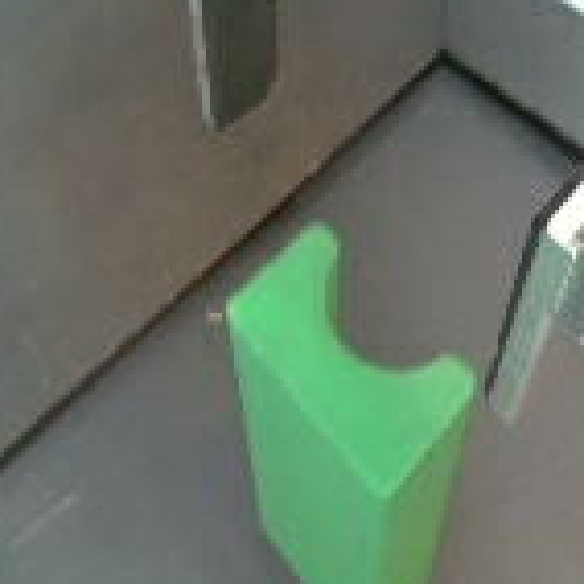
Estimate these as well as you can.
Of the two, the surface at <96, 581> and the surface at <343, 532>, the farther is the surface at <96, 581>.
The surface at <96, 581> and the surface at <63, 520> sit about 0.025 m from each other.
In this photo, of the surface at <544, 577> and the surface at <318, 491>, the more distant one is the surface at <544, 577>.
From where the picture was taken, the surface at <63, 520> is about 0.253 m away.
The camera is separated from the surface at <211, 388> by 0.280 m.
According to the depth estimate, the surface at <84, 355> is 0.276 m from the camera.
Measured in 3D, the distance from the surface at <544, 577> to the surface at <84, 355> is 0.197 m.
